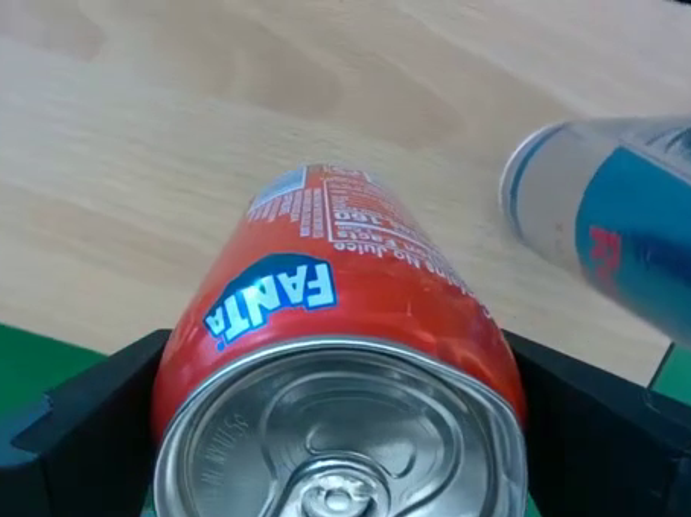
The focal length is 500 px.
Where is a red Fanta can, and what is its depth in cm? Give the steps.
Position in the image: (338, 412)
Opposite edges: (163, 356), (512, 356)
Size in the image = 512 - 163 = 349 px
Physical size: about 5.5 cm
Distance = focal length * physical size / size in the image = 500 * 5.5 / 349 = 7.9 cm
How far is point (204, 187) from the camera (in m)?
0.21
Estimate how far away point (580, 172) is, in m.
0.14
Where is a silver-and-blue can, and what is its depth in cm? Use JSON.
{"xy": [643, 198], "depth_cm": 10.7}
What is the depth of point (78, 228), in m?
0.22
